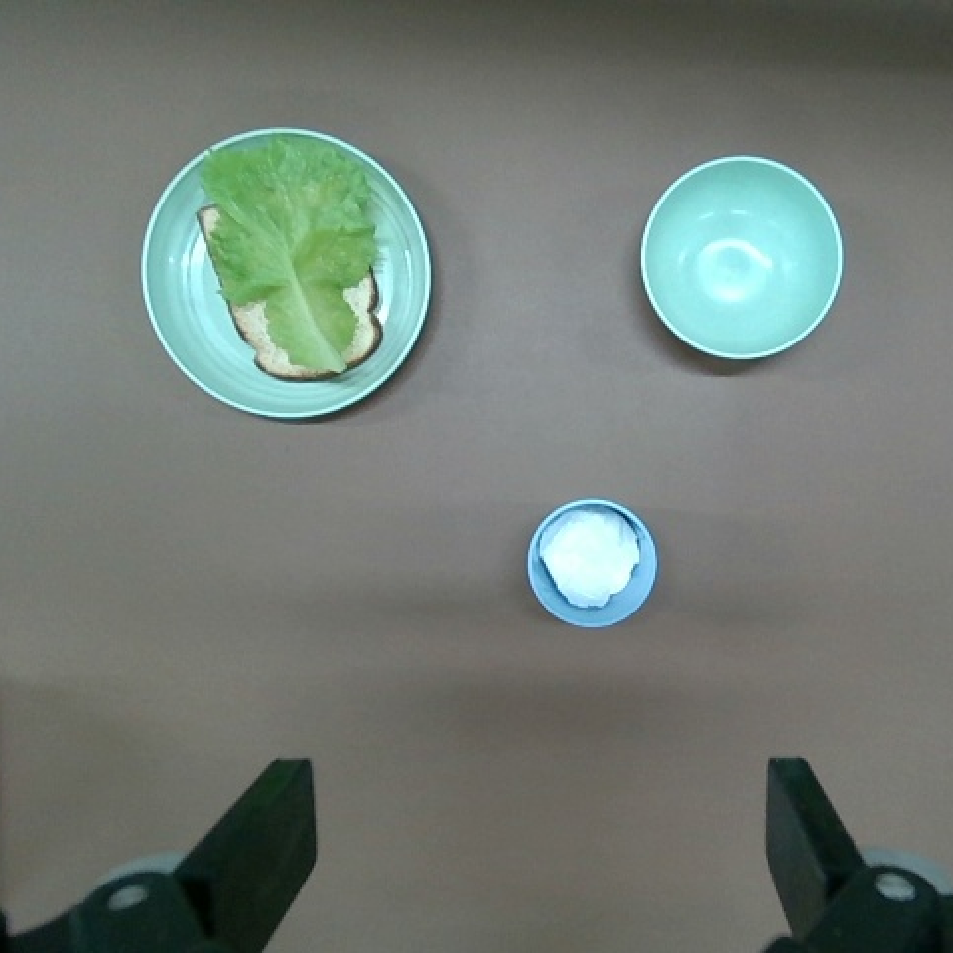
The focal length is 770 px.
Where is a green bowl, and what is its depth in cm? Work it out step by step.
Pixel: (741, 239)
Endpoints: (742, 157), (742, 358)
Apparent span = 358 − 157 = 201 px
Real span ≈ 13.5 cm
Distance from the camera = focal length × real span ÷ apparent span = 770 × 13.5 ÷ 201 = 51.7 cm
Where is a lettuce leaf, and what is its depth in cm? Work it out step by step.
Pixel: (292, 239)
Endpoints: (280, 135), (307, 366)
Apparent span = √((307 − 280)² + (366 − 135)²) = 233 px
Real span ≈ 16.2 cm
Distance from the camera = focal length × real span ÷ apparent span = 770 × 16.2 ÷ 233 = 53.5 cm
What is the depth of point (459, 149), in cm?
55.3
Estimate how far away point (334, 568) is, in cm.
56.9
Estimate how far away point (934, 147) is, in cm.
56.2
